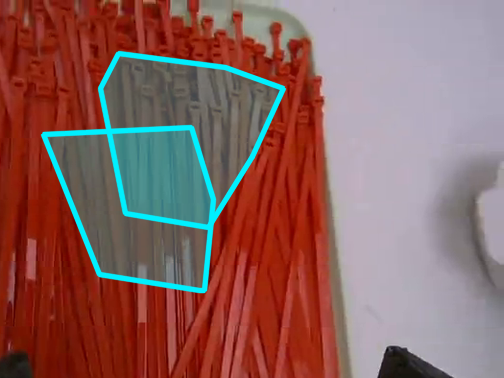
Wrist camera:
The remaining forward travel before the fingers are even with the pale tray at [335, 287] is 0.166 metres.
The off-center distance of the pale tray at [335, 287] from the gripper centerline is 0.098 metres to the right.
